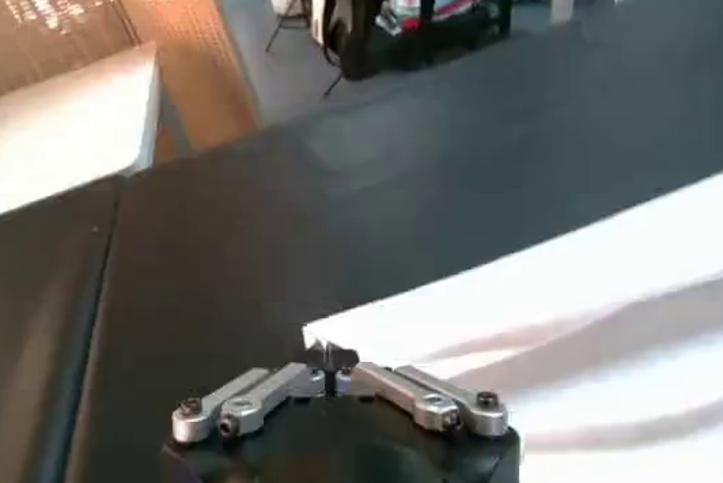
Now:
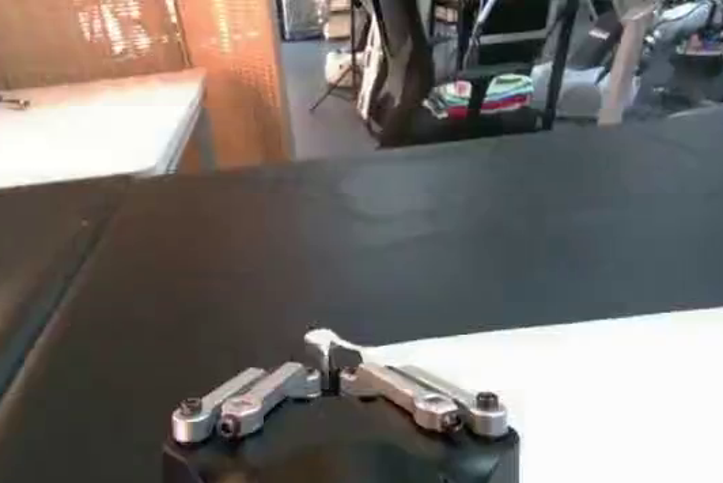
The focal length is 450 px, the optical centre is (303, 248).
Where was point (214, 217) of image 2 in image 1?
[207, 199]
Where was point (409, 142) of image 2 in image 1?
[370, 66]
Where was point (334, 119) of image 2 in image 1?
[291, 54]
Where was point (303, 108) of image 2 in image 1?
[258, 51]
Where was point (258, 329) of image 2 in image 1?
[270, 288]
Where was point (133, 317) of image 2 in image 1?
[167, 301]
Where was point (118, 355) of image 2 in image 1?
[165, 333]
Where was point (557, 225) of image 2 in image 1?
[499, 143]
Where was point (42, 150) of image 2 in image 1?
[30, 166]
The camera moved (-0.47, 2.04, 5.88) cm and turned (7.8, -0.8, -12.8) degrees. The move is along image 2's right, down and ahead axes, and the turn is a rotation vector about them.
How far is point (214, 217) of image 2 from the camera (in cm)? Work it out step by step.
Same point in image 1: (207, 199)
Lens distortion: small
With the camera's turn undone = (207, 199) rotated by (-7.8, 0.8, 12.8) degrees = (221, 241)
Parallax in y = 241 - 217 = 24 px
Pixels from centre = 241 - 248 = -7 px
Depth = (focal length * move down - pixels from centre * move ahead) / parallax = (450 * 2.04 - (-7) * 5.88) / 24 = (918 - (-41.16)) / 24 = 959.16 / 24 = 40.0 cm
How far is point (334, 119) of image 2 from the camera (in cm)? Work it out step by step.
Same point in image 1: (291, 54)
Lens distortion: small
With the camera's turn undone = (291, 54) rotated by (-7.8, 0.8, 12.8) degrees = (332, 125)
Parallax in y = 125 - 119 = 6 px, too small to triangulate
Depth by eye ~ 318.4 cm
